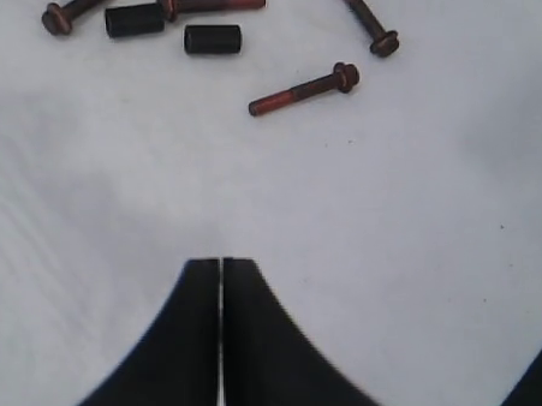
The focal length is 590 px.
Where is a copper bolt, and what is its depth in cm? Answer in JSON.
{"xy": [346, 77], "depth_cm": 37.0}
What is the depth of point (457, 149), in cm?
37.7
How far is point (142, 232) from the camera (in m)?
0.323
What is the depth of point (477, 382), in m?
0.319
